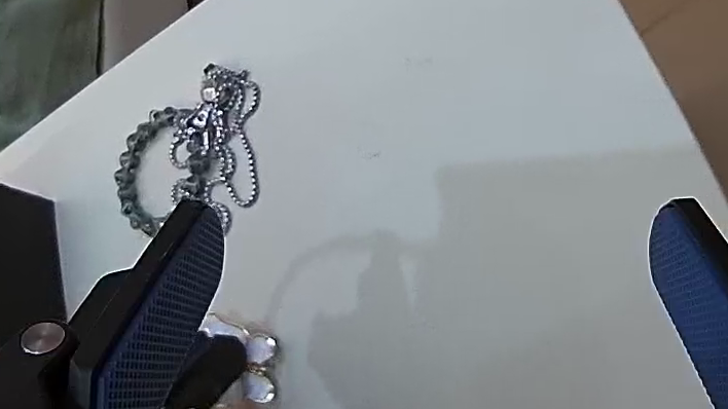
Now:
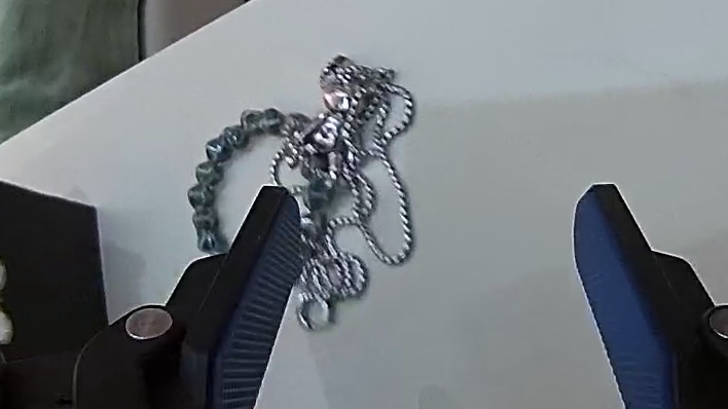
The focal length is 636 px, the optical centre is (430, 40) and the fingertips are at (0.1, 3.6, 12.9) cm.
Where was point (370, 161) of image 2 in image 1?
[232, 136]
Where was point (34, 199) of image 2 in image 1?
[7, 195]
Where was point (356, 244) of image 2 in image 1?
[223, 196]
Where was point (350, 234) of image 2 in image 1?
[219, 190]
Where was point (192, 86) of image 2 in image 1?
[119, 96]
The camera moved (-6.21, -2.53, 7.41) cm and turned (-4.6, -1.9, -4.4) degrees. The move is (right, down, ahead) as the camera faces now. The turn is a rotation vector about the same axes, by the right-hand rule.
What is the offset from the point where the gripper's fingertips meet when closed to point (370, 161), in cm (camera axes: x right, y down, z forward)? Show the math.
In image 1: (232, 136)
Lens distortion: too large to triangulate
Depth ≈ 20.4 cm
Right of the camera = (x - centre x) × depth / focal length = (370 - 430) × 20.4 / 636 = -1.9 cm
Down from the camera = (y - centre y) × depth / focal length = (161 - 40) × 20.4 / 636 = 3.9 cm
From the fingertips = (right, down, depth) - fingertips = (-1.9, 3.9, 20.4) - (0.1, 3.6, 12.9) = (-2.0, 0.3, 7.5) cm
Between the fingers? no
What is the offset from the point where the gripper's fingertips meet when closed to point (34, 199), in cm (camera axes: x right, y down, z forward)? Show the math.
In image 1: (7, 195)
Lens distortion: large, but it has little effect on this depth
Corrected for the turn = (7, 195) rotated by (4.6, 1.9, 4.4) degrees = (34, 108)
Disparity in y = 108 - 199 = -91 px
Pixels from centre = 108 - 40 = 68 px
Depth = (focal length × move down - pixels from centre × move ahead) / disparity = (636 × (-2.53) - 68 × 7.41) / (-91) = (-1609.08 - 503.88) / (-91) = -2112.96 / (-91) = 23.2 cm
Right of the camera ≈ -17.3 cm
Down from the camera ≈ 7.0 cm
From the fingertips = (right, down, depth) - fingertips = (-17.3, 7.0, 23.2) - (0.1, 3.6, 12.9) = (-17.4, 3.4, 10.3) cm
Between the fingers? no
